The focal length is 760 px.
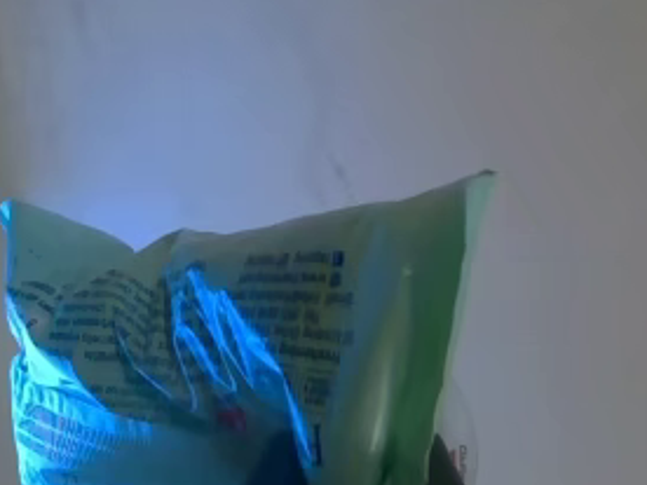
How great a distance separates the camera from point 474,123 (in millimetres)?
214

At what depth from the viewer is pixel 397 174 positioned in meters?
0.220

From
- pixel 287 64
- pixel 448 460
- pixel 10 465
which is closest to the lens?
pixel 448 460

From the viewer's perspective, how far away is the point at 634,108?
20.8 centimetres

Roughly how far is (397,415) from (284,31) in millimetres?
150

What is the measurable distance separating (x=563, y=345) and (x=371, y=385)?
6.51 inches

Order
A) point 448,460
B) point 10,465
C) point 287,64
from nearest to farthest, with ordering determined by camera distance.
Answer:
point 448,460 → point 287,64 → point 10,465

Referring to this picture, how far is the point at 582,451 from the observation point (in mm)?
244

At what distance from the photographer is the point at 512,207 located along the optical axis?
220 millimetres

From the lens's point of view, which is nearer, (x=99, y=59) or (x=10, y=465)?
(x=99, y=59)

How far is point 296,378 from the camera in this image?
88 mm

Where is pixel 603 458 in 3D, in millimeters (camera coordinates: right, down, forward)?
(90, 69, 244)

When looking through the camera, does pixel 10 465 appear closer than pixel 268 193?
No

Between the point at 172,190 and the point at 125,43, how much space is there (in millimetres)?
44

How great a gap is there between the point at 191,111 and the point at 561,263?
0.117 meters

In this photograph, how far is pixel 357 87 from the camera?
21.4cm

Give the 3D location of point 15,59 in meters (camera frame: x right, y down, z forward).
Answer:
(-0.087, -0.052, 0.216)

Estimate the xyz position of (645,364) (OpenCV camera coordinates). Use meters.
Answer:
(0.099, 0.037, 0.233)

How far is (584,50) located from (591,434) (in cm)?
12.0

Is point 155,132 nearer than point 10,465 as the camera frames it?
Yes

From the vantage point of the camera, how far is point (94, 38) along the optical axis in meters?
0.213

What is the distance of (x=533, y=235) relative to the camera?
0.223 metres
